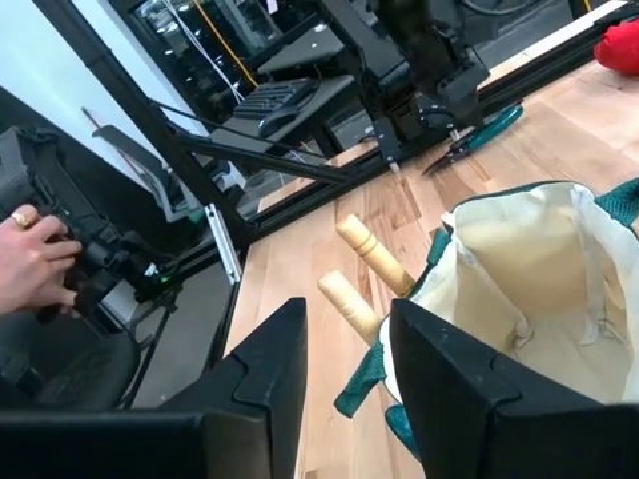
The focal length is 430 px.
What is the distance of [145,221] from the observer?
315.1 centimetres

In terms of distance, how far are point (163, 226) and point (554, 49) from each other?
2.992m

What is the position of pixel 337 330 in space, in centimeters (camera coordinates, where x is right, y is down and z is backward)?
(2.1, 10.7, -50.8)

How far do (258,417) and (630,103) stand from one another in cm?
64.4

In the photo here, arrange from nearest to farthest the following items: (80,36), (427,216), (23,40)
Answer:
(427,216), (80,36), (23,40)

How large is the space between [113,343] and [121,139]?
1898 millimetres

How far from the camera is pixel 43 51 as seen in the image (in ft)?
9.888

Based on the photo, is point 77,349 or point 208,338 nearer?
point 208,338

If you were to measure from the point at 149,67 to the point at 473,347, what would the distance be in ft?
13.047

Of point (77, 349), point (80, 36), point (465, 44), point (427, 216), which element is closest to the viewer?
point (465, 44)

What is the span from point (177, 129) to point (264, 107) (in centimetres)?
62.2

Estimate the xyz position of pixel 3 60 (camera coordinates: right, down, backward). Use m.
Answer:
(-2.171, -1.229, -2.893)

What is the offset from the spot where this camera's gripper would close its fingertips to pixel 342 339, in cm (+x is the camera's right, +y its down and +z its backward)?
(1.8, 9.6, -38.1)

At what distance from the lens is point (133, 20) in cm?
340.6

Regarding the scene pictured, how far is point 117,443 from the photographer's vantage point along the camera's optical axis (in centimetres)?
3.4

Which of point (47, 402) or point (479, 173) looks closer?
point (479, 173)

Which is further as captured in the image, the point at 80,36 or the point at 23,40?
the point at 23,40

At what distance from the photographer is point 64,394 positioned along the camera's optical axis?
1.457m

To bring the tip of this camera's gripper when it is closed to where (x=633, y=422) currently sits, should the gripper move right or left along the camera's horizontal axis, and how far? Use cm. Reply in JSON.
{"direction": "right", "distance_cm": 1.7}

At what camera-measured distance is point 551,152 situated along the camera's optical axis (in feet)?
1.774

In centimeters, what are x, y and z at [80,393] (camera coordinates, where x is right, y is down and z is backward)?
(-79.0, 50.9, -140.2)

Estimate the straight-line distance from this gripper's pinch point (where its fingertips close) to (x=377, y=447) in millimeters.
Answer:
305

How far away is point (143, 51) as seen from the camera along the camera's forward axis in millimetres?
3474

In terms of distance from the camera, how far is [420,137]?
723 millimetres

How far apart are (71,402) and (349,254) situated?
1259mm

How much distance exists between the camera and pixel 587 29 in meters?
0.703

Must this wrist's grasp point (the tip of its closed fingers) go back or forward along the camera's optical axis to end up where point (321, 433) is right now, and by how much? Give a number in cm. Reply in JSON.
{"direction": "forward", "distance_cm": 30.0}
